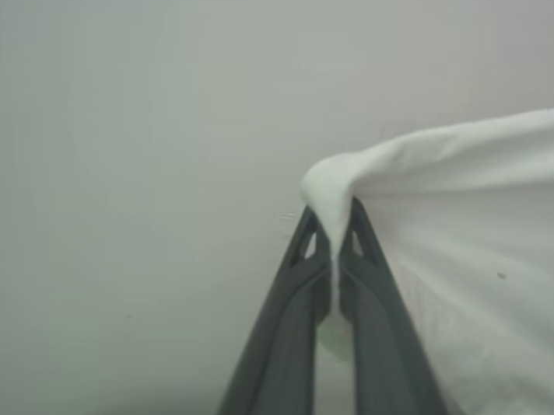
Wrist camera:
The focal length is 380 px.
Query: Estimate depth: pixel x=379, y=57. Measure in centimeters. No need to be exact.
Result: Depth: 29 centimeters.
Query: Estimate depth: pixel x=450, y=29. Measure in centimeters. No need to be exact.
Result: Depth: 27 centimeters.
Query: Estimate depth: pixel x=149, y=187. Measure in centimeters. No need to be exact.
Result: Depth: 37 centimeters.
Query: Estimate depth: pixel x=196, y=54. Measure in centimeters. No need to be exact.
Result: Depth: 31 centimeters.
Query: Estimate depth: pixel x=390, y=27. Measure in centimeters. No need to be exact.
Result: Depth: 28 centimeters.
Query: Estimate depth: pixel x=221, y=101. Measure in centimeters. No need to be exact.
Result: Depth: 33 centimeters.
